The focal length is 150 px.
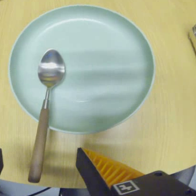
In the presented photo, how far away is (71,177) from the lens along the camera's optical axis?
0.183 m

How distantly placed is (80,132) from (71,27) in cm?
18.3

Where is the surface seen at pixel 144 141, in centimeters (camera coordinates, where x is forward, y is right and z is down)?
(20.0, 7.0, 6.9)

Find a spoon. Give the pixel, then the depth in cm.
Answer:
(46, 109), 17.7 cm

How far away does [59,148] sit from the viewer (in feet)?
0.632

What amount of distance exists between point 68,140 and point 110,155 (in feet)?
0.206

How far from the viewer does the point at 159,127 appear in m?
0.206

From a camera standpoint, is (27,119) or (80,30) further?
(80,30)

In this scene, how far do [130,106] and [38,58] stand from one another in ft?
0.510

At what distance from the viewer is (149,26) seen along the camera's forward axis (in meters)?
0.242

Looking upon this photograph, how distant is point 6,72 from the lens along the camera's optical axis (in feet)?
0.696

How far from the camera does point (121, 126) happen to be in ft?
0.672

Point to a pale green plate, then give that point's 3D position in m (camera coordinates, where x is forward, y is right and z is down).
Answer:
(104, 66), at (0.214, 0.011, -0.049)

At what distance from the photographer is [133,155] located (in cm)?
19.5

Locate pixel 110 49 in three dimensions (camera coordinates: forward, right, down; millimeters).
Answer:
(219, 23, -82)

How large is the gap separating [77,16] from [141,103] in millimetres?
183

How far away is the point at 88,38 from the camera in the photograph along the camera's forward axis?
220mm
